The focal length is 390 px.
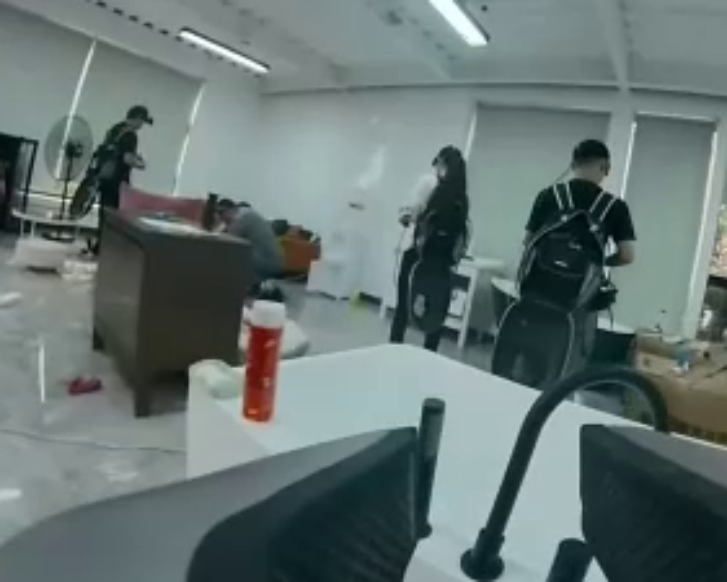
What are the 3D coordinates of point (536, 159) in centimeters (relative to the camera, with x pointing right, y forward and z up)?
(191.8, 400.5, 152.0)

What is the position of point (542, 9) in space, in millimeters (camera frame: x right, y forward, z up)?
(1398, 2655, 2493)

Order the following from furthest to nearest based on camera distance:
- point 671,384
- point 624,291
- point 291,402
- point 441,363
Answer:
point 624,291, point 671,384, point 441,363, point 291,402

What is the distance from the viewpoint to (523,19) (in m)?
2.916

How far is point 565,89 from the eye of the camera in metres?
3.668

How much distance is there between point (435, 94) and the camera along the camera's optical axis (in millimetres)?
4774

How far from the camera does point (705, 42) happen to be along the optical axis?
209.0 cm

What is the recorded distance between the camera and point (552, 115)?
3865 mm

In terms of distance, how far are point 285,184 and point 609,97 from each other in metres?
4.950

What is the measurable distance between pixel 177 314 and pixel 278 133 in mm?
5405

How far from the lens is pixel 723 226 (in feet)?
8.893

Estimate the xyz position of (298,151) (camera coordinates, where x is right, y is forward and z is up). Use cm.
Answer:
(-110.6, 627.4, 218.6)

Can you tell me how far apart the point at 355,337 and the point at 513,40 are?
3.397 metres

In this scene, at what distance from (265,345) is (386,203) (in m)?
4.661

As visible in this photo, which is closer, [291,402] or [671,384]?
[291,402]

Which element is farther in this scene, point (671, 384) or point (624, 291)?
point (624, 291)

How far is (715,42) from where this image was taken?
201.7 centimetres

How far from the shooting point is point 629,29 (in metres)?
2.423

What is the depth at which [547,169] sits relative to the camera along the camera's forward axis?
3924 millimetres

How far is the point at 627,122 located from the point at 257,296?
14.436 ft

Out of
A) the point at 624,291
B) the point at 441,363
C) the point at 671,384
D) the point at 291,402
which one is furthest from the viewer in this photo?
the point at 624,291

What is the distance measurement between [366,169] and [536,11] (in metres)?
3.184
